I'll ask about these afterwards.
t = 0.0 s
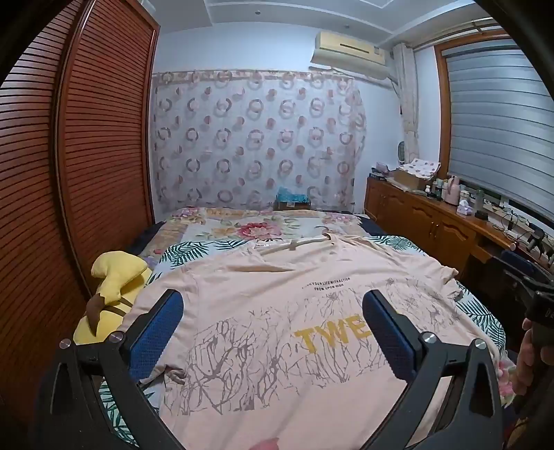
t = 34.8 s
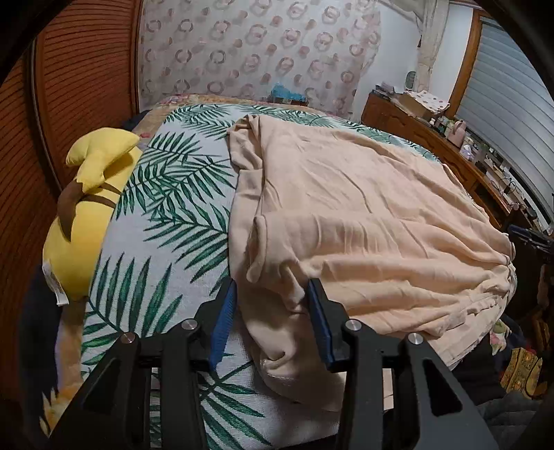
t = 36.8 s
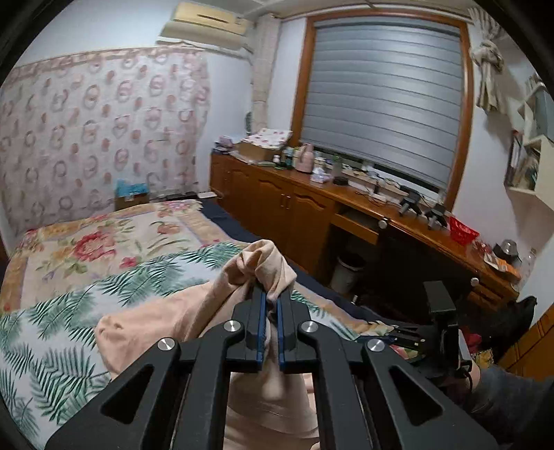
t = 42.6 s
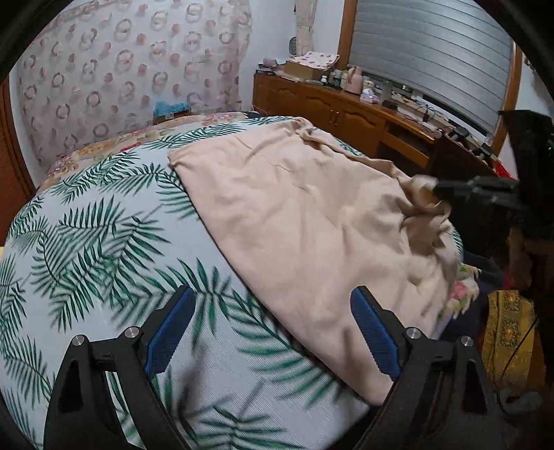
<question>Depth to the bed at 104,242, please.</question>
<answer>0.17 metres, roughly.</answer>
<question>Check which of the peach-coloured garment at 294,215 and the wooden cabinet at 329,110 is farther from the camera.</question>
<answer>The wooden cabinet is farther.</answer>
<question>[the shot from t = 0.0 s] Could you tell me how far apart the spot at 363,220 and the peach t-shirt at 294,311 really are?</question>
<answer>I'd say 1.39 metres.</answer>
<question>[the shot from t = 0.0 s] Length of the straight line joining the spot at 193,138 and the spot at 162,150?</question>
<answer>It's about 0.34 metres.</answer>
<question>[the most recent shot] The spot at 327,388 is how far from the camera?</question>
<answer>Its depth is about 0.11 metres.</answer>
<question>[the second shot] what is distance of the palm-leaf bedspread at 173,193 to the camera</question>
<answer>The camera is 0.17 metres from the palm-leaf bedspread at 173,193.</answer>
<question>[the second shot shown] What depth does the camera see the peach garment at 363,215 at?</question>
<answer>It's about 0.16 metres away.</answer>
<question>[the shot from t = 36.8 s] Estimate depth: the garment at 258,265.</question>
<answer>Its depth is about 0.12 metres.</answer>
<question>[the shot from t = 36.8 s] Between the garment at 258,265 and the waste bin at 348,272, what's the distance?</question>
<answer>It comes to 1.48 metres.</answer>
